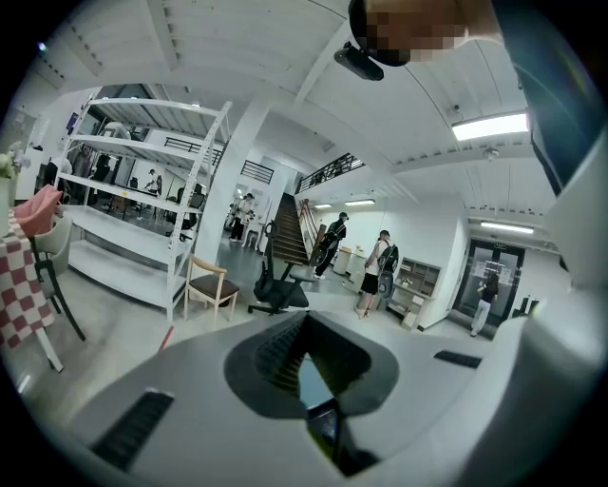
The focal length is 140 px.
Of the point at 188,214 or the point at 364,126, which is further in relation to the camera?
the point at 188,214

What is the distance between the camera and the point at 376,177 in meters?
2.789

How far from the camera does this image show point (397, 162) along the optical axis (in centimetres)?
208.2

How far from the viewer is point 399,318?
97.25 inches

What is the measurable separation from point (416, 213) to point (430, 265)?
1243 mm

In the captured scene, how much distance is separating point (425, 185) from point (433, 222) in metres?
0.790

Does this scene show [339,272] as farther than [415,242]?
Yes

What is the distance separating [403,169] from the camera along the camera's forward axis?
200.5cm

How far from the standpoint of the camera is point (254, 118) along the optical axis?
4.312ft

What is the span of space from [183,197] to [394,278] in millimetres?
3747

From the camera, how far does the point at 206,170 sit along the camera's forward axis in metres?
1.131

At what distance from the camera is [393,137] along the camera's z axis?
5.231ft

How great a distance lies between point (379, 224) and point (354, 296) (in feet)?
7.003

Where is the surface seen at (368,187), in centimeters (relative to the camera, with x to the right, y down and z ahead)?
(164.7, -142.1, 340.7)

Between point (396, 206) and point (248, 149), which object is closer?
point (248, 149)

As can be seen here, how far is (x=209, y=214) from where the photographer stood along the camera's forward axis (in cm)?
132.1

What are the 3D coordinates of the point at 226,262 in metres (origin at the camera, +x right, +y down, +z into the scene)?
(-1.399, 0.368, 2.365)

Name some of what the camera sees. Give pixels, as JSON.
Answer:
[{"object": "staircase", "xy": [290, 228]}]
